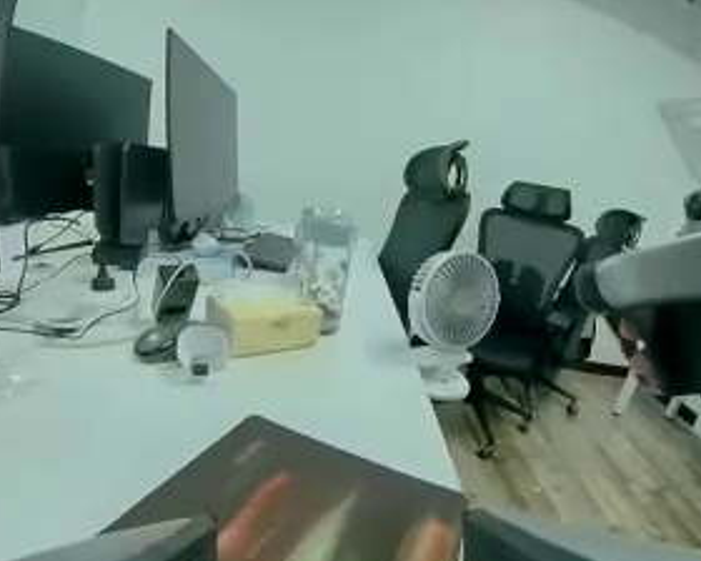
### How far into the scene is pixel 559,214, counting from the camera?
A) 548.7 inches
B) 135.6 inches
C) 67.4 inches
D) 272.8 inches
C) 67.4 inches

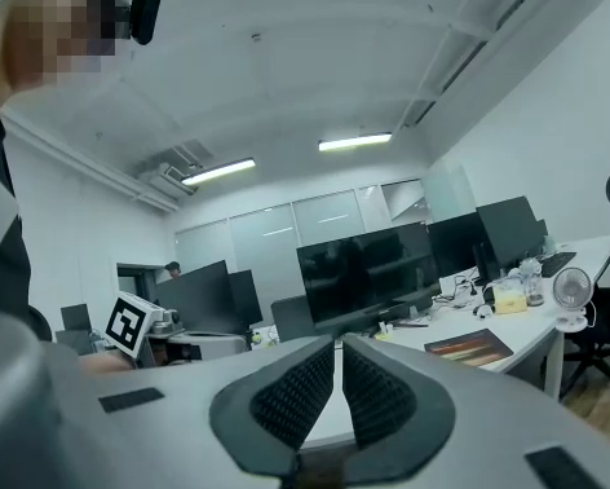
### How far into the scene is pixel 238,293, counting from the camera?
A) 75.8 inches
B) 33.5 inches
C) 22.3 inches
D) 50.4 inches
D) 50.4 inches

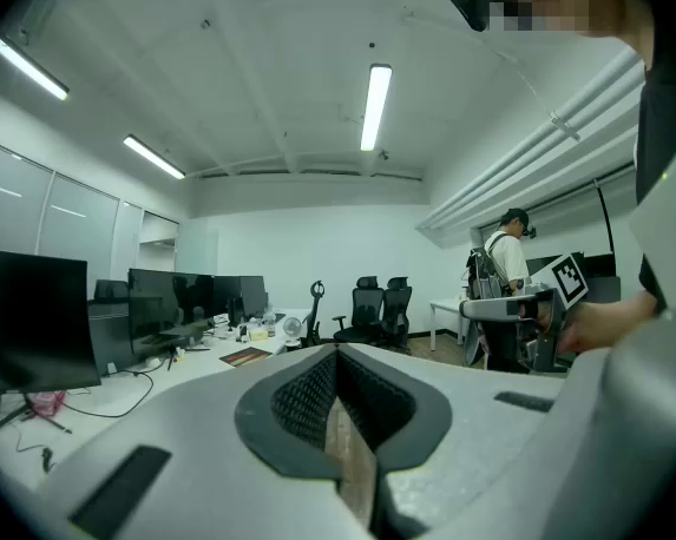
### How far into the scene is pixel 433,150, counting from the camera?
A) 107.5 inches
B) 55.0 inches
A) 107.5 inches

